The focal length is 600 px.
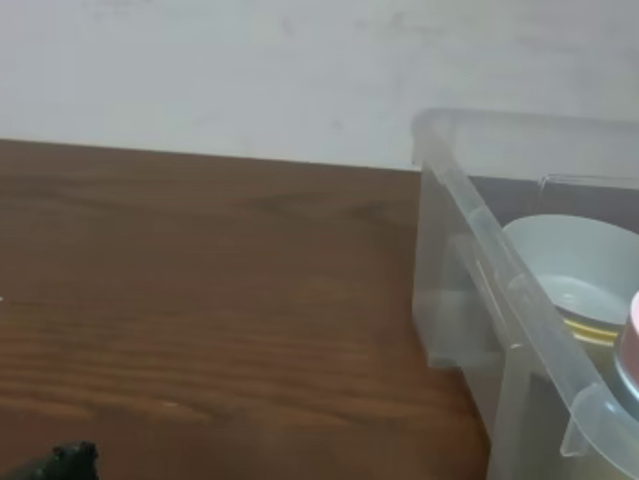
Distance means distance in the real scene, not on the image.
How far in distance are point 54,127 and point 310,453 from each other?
0.451 metres

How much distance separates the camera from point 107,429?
1.009 ft

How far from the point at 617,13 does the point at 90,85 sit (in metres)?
0.493

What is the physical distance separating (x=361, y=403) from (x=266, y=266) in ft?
0.491

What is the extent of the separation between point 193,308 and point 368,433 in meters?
0.149

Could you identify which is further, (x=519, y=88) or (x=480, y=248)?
(x=519, y=88)

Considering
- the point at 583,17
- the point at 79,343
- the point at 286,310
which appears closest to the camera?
the point at 79,343

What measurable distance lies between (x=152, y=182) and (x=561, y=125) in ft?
1.172

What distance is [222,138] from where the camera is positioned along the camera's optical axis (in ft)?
1.973

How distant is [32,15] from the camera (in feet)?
1.814

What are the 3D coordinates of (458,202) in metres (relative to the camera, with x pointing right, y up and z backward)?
(0.061, 0.016, -0.258)

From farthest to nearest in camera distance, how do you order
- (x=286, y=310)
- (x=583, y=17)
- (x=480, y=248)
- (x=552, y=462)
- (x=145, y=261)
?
(x=583, y=17), (x=145, y=261), (x=286, y=310), (x=480, y=248), (x=552, y=462)

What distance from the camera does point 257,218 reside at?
1.679ft

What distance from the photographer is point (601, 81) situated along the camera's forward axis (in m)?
0.554

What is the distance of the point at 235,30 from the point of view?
1.802ft

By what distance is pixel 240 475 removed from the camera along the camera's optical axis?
28.8 cm

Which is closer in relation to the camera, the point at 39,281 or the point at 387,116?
the point at 39,281

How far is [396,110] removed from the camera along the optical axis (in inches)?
22.77

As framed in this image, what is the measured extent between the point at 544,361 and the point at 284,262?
298 mm

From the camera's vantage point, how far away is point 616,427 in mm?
152

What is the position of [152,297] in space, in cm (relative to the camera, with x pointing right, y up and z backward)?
(-11.0, -3.9, -40.7)

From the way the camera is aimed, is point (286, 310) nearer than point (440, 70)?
Yes

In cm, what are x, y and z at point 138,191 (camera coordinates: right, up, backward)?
(-15.8, 4.2, -53.9)
